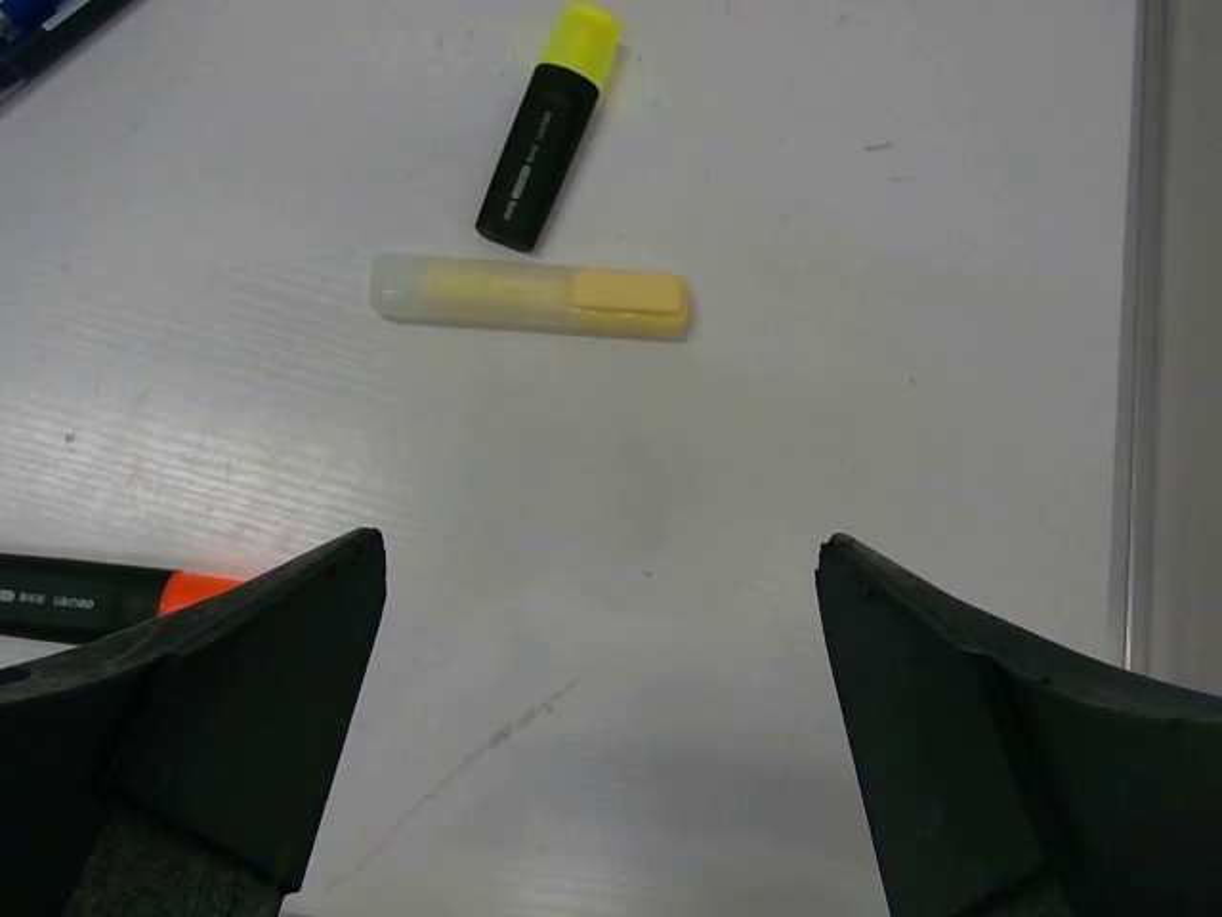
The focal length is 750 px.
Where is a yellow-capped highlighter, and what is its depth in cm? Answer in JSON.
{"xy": [417, 291], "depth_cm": 27.7}
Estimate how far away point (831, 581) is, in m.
0.14
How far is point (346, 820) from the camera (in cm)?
24.9
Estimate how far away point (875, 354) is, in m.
0.31
